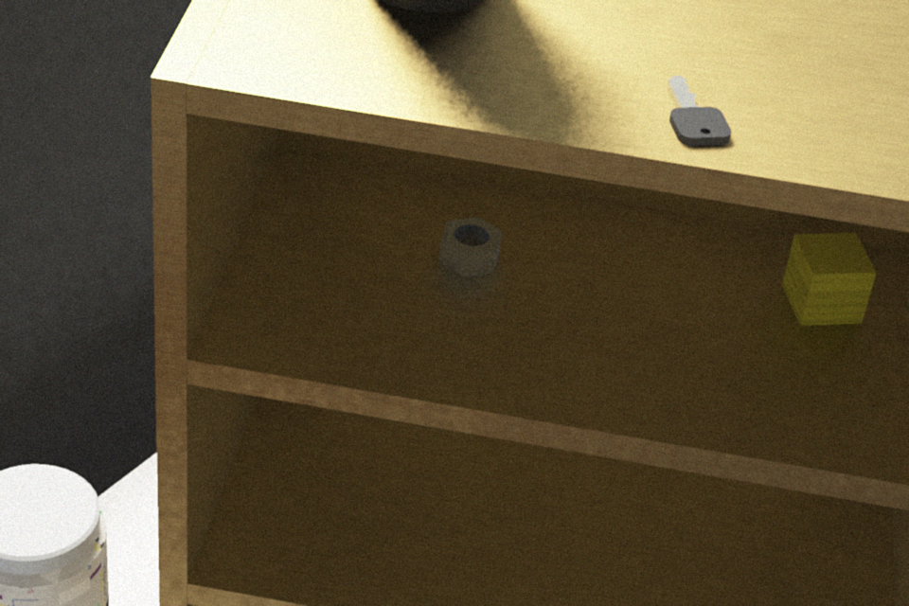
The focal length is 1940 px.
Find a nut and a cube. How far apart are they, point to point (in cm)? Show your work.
Nut: pixel (470, 246), depth ≈ 88.3 cm
Cube: pixel (828, 278), depth ≈ 86.6 cm
Offset in the image plane ≈ 16.0 cm
Depth offset = 88.3 - 86.6 = 1.7 cm
Total distance = √(offset in the image plane² + depth offset²) = √(16.0² + 1.7²) = 16.1 cm
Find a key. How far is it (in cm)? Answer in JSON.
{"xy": [696, 118], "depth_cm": 74.4}
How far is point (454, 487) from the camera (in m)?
0.979
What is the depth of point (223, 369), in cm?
82.7
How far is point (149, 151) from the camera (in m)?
1.426
